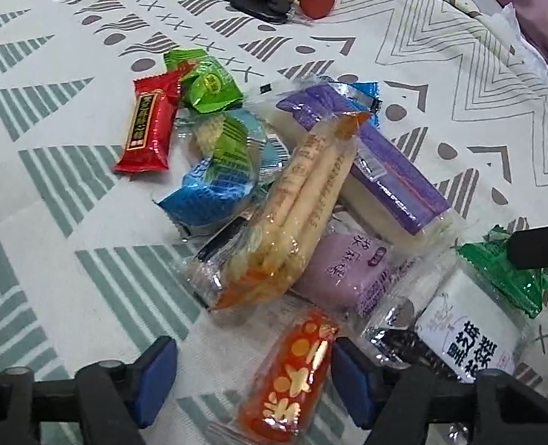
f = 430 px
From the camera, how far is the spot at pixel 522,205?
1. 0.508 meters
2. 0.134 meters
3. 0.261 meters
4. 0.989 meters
3
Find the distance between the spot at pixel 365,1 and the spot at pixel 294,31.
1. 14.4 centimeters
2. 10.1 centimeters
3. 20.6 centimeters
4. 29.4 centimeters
2
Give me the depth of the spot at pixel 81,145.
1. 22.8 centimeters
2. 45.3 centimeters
1
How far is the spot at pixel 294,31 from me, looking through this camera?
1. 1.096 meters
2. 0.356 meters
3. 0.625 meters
2
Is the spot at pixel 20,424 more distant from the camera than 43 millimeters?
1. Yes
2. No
1
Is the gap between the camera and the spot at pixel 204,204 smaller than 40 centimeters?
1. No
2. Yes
2
